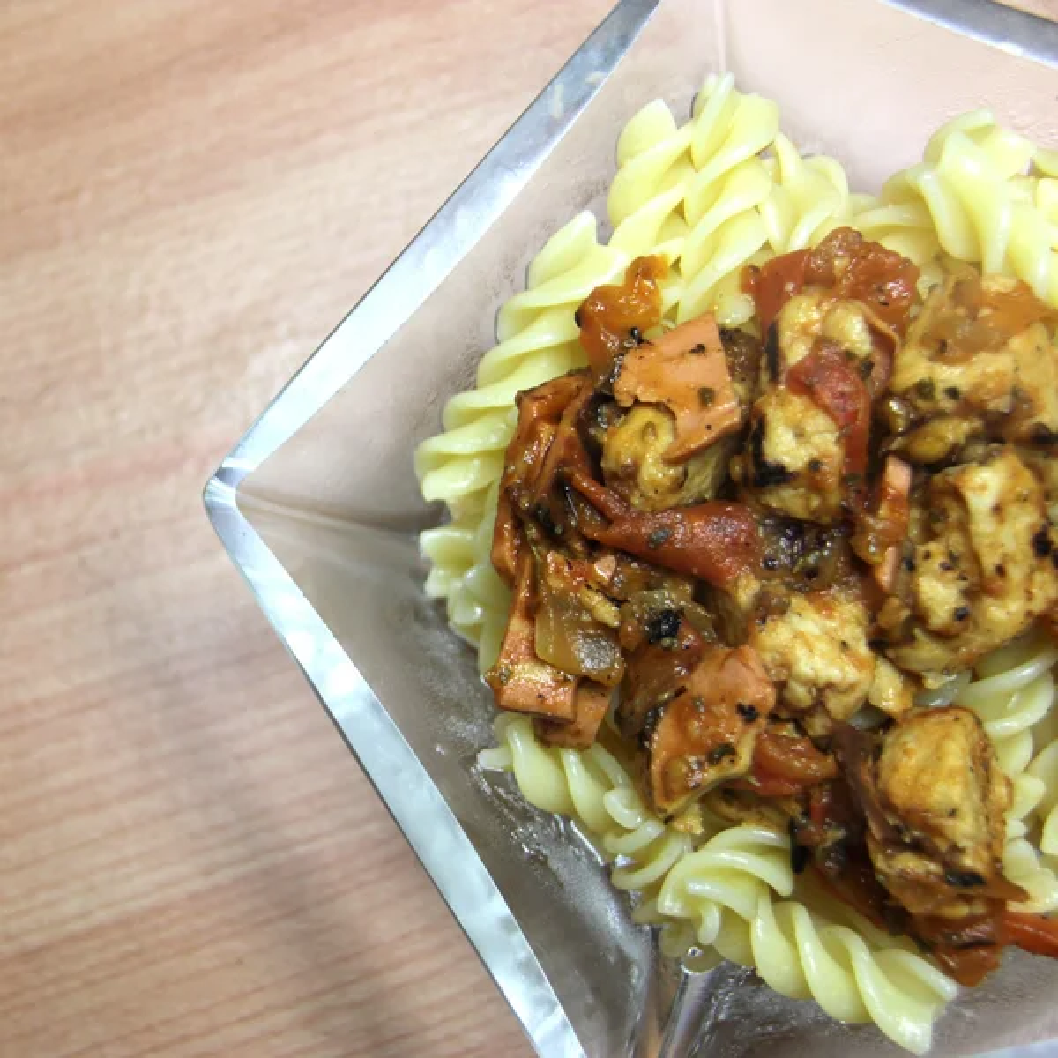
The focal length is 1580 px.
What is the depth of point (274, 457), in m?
0.188
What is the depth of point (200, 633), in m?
0.251
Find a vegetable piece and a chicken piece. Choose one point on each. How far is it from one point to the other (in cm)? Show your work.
Vegetable piece: pixel (529, 461), depth ≈ 19.3 cm
Chicken piece: pixel (937, 813), depth ≈ 17.6 cm
Gap across the image ≈ 6.1 cm
Depth gap = 19.3 − 17.6 = 1.7 cm
Straight-line distance = √(gap across the image² + depth gap²) = √(6.1² + 1.7²) = 6.3 cm
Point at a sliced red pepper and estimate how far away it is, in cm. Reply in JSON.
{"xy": [676, 533], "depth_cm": 18.6}
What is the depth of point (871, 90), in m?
0.214
